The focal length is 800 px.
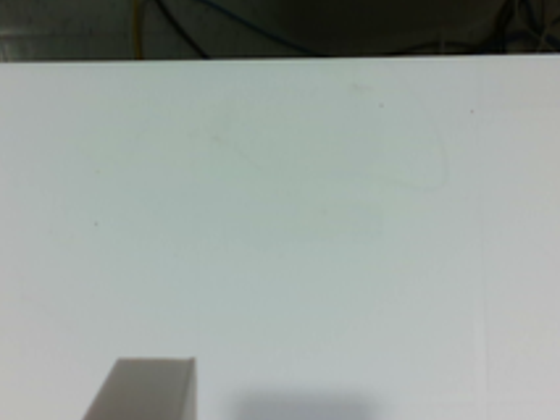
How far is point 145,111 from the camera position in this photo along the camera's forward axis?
1.196 feet

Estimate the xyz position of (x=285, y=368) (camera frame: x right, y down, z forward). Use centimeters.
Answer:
(0.2, 7.3, 37.5)

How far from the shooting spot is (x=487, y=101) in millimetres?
374

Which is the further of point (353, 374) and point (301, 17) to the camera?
point (301, 17)

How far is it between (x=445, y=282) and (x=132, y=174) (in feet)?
0.50

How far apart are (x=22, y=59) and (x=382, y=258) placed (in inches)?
42.84

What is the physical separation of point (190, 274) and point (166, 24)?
1.02 m

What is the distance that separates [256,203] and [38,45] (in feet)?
3.47

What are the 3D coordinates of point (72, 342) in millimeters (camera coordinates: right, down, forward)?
(-95, 61, 368)

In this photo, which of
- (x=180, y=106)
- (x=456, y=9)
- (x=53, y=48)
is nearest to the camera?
(x=180, y=106)

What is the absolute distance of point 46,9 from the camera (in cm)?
131.2

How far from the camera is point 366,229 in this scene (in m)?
0.37

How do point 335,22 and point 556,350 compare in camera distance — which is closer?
point 556,350

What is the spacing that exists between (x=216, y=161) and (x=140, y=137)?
0.04 m

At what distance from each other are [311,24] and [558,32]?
18.09 inches

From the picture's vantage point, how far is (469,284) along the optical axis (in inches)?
14.86

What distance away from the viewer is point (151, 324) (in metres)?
0.37

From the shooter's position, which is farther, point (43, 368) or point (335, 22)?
point (335, 22)

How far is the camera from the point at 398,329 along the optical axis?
1.236 feet

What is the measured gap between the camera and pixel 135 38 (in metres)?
1.31

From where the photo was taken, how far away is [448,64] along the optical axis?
372mm

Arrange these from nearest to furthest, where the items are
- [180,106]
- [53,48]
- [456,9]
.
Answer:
[180,106], [456,9], [53,48]

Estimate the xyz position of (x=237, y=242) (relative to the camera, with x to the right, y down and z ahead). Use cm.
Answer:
(-1.9, 1.5, 37.0)
